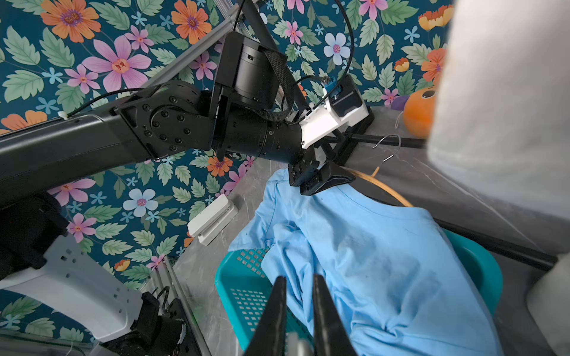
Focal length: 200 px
1. In the actual world, the surface at (201, 125) is how far from the surface at (490, 316)? Roughly is fine. Tell me briefly.
Just about 32 centimetres.
2. Guess how far the surface at (110, 143) is from the lens. Roughly is fine. Tell me briefly.
It's about 20 centimetres away.
3. If I'm looking through this camera, how far away is the surface at (137, 28)? Roughly is fine. Tell me briefly.
About 56 centimetres from the camera.
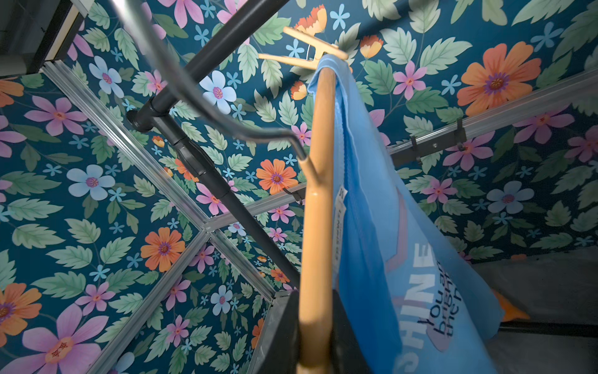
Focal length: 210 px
4. In the actual world, the surface at (143, 170) is how far from the surface at (288, 109)? Roughly is fine. Tell me briefly.
Just about 51 centimetres.
5. Guess how far the surface at (510, 287) is from the lens. Roughly is fine. Tell me briefly.
It's about 50 centimetres away.
6. If I'm looking through this camera, how far away is the surface at (550, 283)? Roughly is fine. Tell me briefly.
About 47 centimetres from the camera.
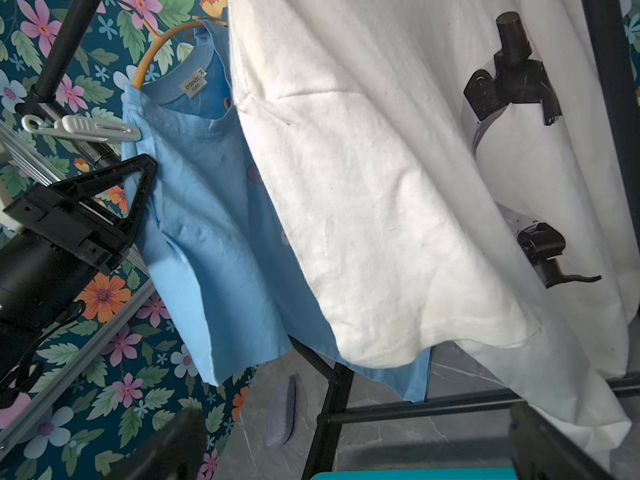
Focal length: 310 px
7. In the actual world, the surface at (408, 143) is how far from the surface at (121, 166)? Roughly is fine. Tell me briefly.
Just about 25 centimetres.
8. Guess how far the surface at (72, 372) is from the lens. Roughly is fine. Tell me briefly.
It's about 69 centimetres away.
9. If I'm looking through this camera, how far away is the surface at (380, 253)? Roughly is fine. Tell me briefly.
About 21 centimetres from the camera.
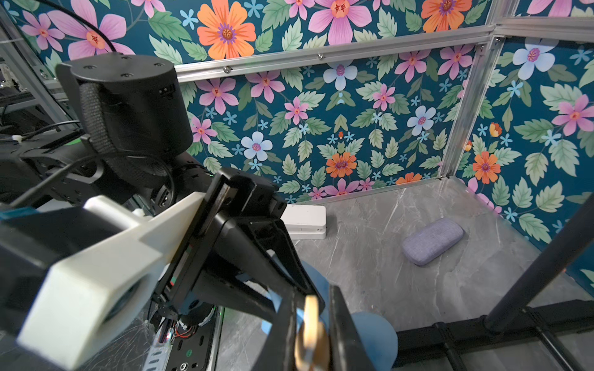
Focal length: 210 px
10. In the actual world, the surface at (495, 237) is how far from the surface at (407, 123)? Roughly is fine. Tell me briefly.
Just about 36 centimetres.
11. Guess how far the surface at (407, 123) is from the lens. Roughly is fine. Tell me briefly.
It's about 63 centimetres away.
12. If I'm looking through this camera, how far away is the surface at (495, 237)? Roughly is fine. Tell me briefly.
About 51 centimetres from the camera.
